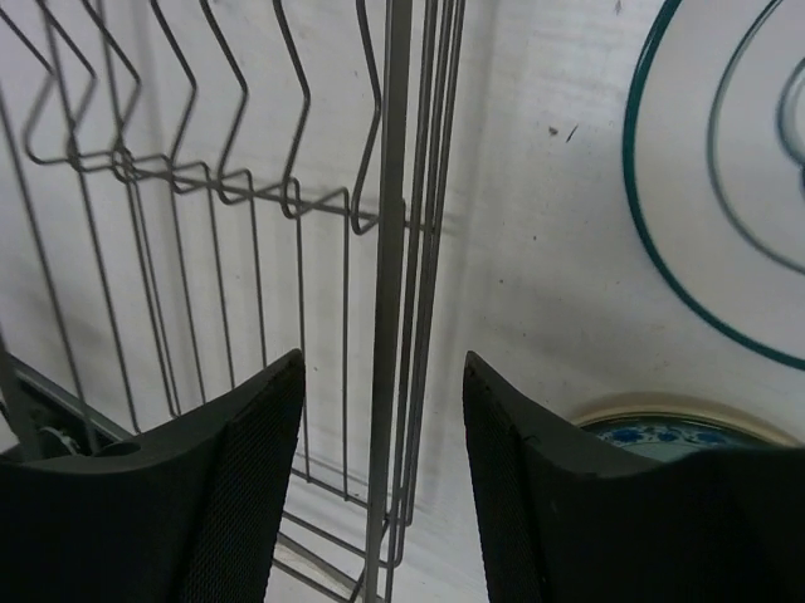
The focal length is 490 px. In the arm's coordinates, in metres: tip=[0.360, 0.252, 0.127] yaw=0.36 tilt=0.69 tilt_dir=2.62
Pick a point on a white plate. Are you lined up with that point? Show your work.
White plate: pixel (720, 214)
Where the gripper would land if it went straight down: (495, 270)
Offset right in the picture ≈ 0.088 m
Offset up in the picture ≈ 0.035 m
Picture right, in the arm's axes = (cos(yaw), sin(yaw)) = (cos(0.36), sin(0.36)) = (0.936, 0.352)
Picture up, in the arm's axes = (-sin(yaw), cos(yaw)) = (-0.352, 0.936)
Move = offset right × picture right + offset up × picture up = 0.088 × (0.936, 0.352) + 0.035 × (-0.352, 0.936) = (0.070, 0.064) m
Target = tip + move = (0.360, 0.252) + (0.070, 0.064) = (0.430, 0.316) m
Length of the move = √(0.070² + 0.064²) = 0.095 m
Lined up (within 0.02 m)? 0.095 ≥ 0.02, so no
